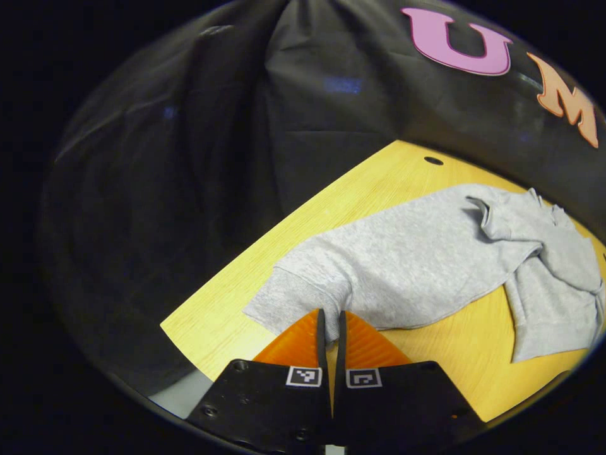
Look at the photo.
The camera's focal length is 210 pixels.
Operator: Which is nearer to us in this shot, the spot at pixel [358, 142] or the spot at pixel [328, 332]? Answer in JSON.
Robot: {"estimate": "spot at pixel [328, 332]"}
Operator: How far away from the viewer does the spot at pixel [295, 326] sit in cm? Answer in JSON.
Robot: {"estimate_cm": 11.3}
Operator: Quick one: depth of the spot at pixel [417, 313] in cm? Answer in JSON.
Robot: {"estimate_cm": 13.6}
Operator: What is the depth value of the spot at pixel [331, 291] in cm? Answer in JSON.
Robot: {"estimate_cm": 14.9}
